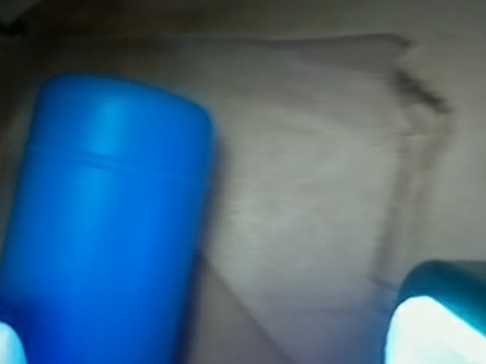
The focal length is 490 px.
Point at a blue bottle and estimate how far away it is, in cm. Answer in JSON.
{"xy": [97, 259], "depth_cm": 7.8}
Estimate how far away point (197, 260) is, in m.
0.10
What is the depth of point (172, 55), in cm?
11.2
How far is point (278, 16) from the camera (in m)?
0.11
